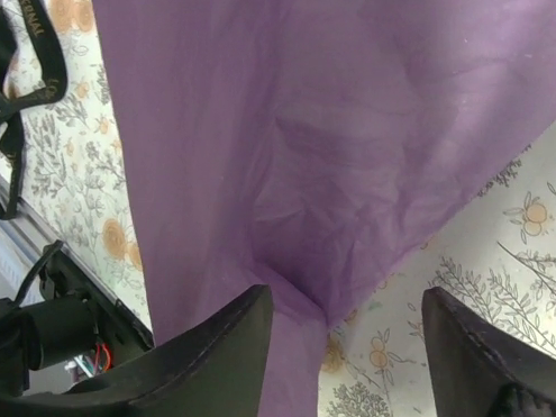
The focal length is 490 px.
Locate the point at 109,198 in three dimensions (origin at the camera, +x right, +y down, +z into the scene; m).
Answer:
(-0.155, -0.009, 0.484)

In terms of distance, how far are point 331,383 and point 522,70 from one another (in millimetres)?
231

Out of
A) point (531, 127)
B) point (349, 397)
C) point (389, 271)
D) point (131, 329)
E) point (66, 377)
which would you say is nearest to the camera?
point (531, 127)

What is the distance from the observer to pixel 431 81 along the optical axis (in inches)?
9.46

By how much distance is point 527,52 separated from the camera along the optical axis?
8.35 inches

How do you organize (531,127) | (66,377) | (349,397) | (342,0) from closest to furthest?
(531,127) → (342,0) → (349,397) → (66,377)

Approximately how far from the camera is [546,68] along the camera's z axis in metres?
0.209

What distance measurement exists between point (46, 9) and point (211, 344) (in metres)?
0.513

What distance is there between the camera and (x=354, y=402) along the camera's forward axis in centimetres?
31.7

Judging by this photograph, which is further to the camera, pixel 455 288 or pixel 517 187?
pixel 455 288

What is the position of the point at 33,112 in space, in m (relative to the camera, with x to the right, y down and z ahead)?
(-0.256, -0.100, 0.562)

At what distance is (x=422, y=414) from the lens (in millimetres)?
282

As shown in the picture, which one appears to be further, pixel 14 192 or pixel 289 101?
pixel 14 192

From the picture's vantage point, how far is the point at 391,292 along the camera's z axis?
28.7 cm

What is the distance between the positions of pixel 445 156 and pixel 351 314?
0.123 m

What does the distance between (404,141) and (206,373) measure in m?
0.199

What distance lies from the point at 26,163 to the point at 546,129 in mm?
551

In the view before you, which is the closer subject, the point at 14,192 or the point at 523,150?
the point at 523,150

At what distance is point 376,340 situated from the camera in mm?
299

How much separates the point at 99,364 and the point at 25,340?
0.290ft

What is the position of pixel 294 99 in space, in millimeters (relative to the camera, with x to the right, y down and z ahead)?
(10, -59, 268)

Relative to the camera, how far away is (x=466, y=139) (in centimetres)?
23.6

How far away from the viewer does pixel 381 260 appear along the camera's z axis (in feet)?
0.904
